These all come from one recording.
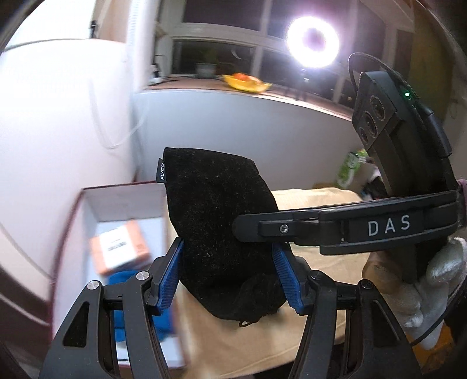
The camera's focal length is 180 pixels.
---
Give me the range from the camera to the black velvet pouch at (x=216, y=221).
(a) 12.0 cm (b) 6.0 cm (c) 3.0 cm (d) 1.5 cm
a

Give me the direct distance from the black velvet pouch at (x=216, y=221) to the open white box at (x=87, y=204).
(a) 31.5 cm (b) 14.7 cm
a

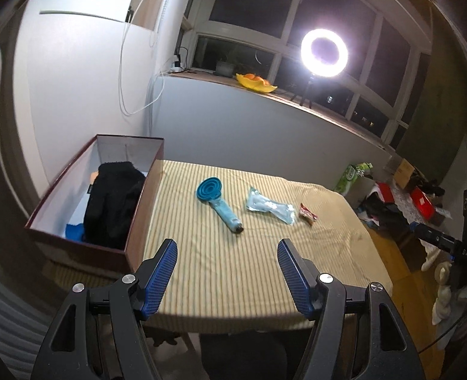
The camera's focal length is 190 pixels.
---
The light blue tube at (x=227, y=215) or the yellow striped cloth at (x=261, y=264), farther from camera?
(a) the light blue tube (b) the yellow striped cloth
a

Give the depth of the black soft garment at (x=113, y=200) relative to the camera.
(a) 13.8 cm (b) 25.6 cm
b

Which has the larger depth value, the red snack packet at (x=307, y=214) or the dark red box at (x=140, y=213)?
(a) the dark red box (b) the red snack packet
b

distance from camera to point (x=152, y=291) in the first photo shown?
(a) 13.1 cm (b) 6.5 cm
b

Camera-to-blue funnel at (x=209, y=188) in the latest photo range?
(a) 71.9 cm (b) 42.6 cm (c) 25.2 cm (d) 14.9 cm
b

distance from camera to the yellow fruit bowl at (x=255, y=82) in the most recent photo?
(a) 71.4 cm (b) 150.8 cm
a

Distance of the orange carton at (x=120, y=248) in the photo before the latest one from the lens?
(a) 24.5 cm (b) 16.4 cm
a

